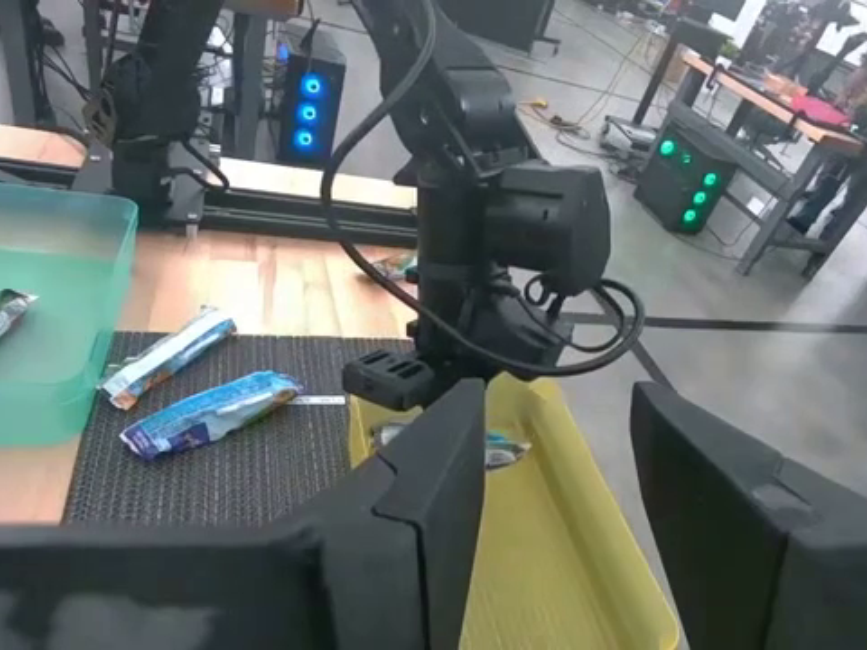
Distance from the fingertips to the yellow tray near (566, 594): 388 mm.
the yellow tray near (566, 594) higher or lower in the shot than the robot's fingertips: Lower.
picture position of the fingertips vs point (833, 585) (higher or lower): Higher.
